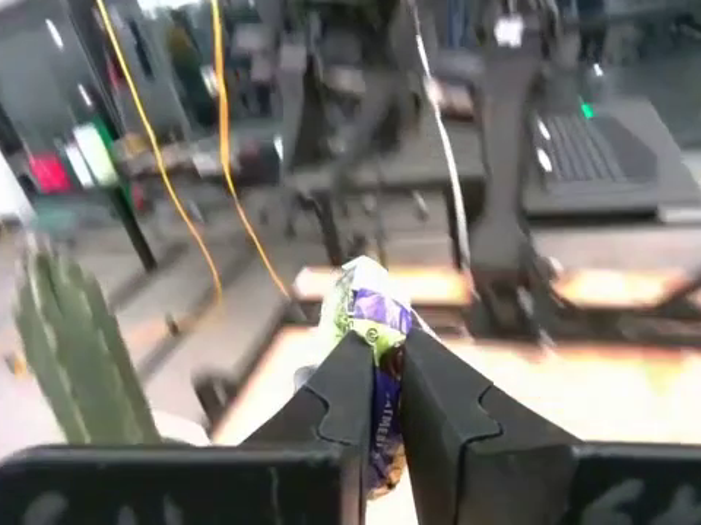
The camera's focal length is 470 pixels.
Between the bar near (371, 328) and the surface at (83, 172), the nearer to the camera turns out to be the bar near (371, 328).
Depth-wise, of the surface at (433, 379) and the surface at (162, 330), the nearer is the surface at (433, 379).
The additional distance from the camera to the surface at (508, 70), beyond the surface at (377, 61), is 24.2 cm.
